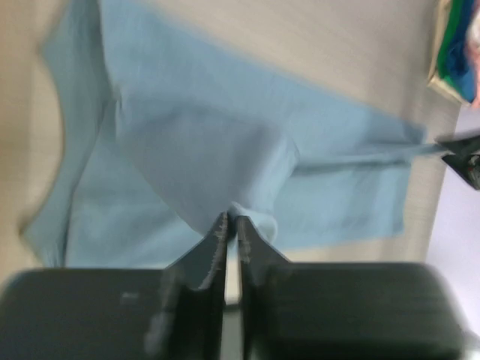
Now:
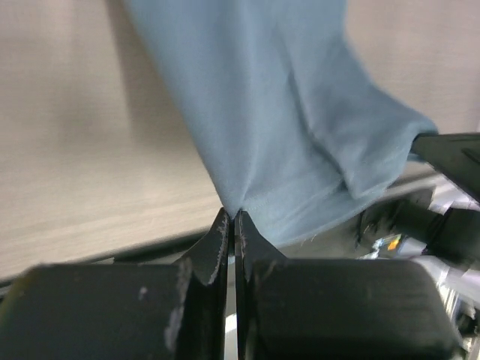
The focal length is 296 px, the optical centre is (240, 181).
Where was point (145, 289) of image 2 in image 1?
on the gripper
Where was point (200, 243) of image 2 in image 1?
on the gripper
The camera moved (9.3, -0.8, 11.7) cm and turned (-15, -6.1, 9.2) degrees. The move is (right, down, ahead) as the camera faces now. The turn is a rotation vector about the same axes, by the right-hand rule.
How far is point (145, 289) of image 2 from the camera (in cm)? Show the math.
Match in image 1: it moves with the camera, so can't triangulate
Depth ≈ 3.2 cm
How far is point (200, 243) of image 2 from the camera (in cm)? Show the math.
Match in image 1: it moves with the camera, so can't triangulate
Depth ≈ 10.1 cm
